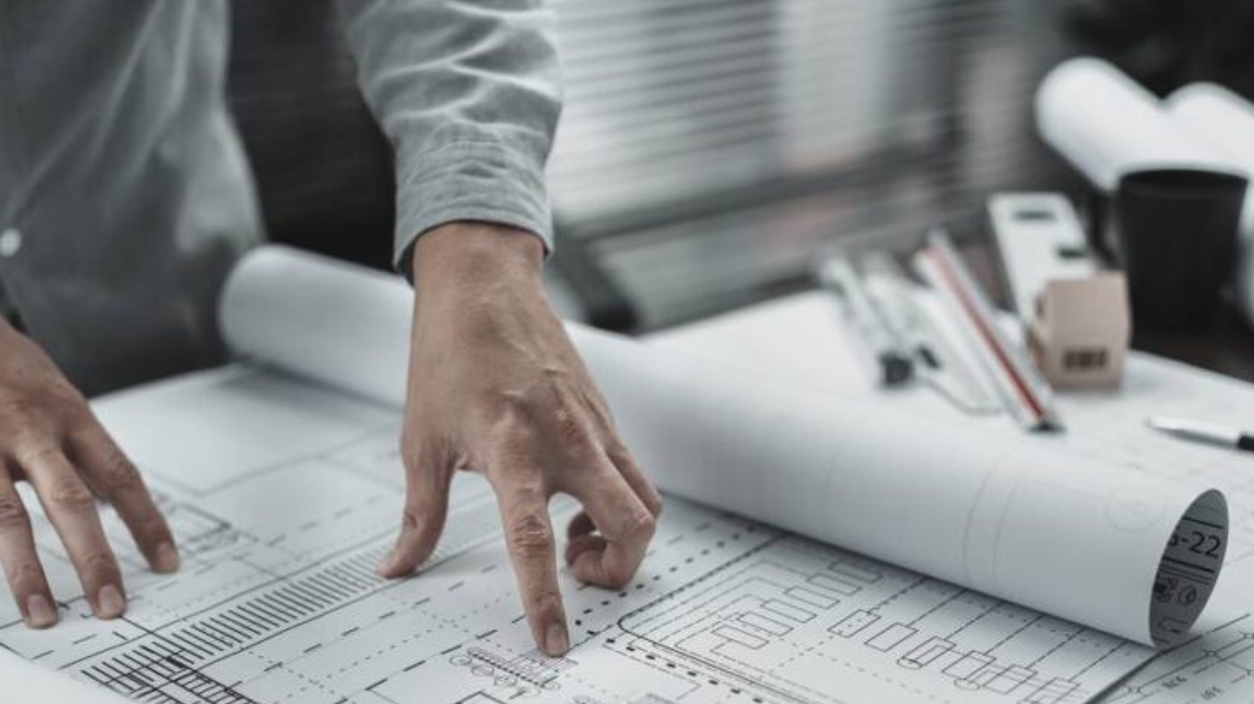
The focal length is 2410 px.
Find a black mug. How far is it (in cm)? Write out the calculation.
Location: (1175, 241)
Endpoints: (1163, 326), (1187, 169)
Span in pixels = sqrt((1187 - 1163)^2 + (326 - 169)^2) = 159 px
True span: about 9.2 cm
Distance from the camera = focal length * true span / span in pixels = 2410 * 9.2 / 159 = 139.4 cm
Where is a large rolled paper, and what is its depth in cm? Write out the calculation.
Location: (805, 460)
Endpoints: (226, 291), (1215, 580)
Span in pixels = sqrt((1215 - 226)^2 + (580 - 291)^2) = 1030 px
True span: about 47.1 cm
Distance from the camera = focal length * true span / span in pixels = 2410 * 47.1 / 1030 = 110.2 cm
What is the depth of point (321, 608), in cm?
107.4
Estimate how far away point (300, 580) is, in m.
1.102
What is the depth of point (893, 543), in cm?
108.6
